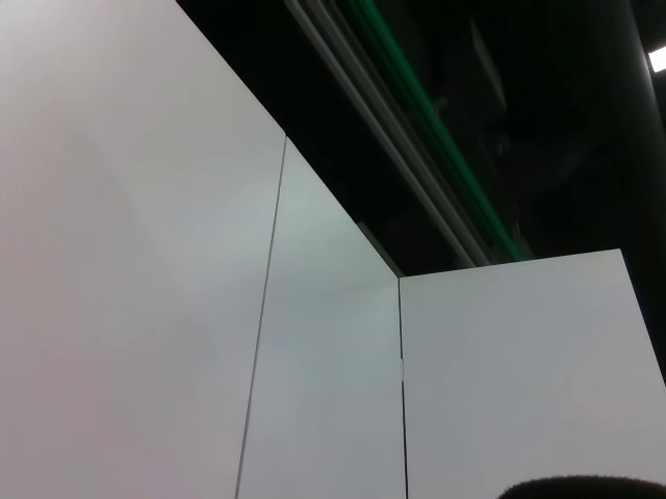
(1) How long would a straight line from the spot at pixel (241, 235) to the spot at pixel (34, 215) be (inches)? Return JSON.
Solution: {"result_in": 12.2}
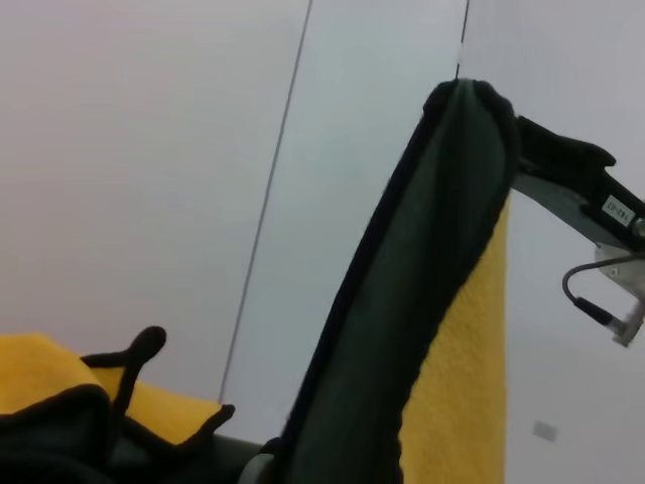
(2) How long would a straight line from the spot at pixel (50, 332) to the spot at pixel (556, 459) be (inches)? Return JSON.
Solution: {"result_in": 26.0}
